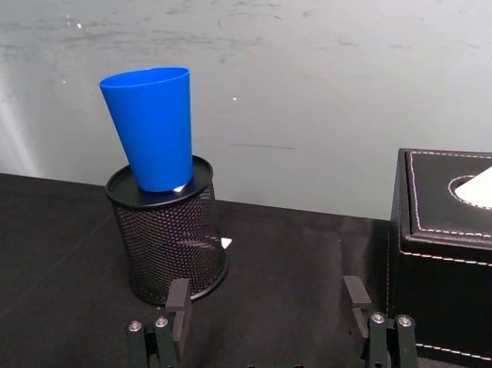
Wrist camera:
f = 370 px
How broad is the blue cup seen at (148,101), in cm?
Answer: about 5.1 centimetres
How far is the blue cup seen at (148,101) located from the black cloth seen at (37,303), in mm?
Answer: about 212 millimetres
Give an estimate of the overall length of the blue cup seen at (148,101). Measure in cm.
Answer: about 9.5 centimetres
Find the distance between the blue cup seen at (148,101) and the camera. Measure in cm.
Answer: about 23.8 centimetres
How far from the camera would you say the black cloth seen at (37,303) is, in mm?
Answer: about 316 millimetres
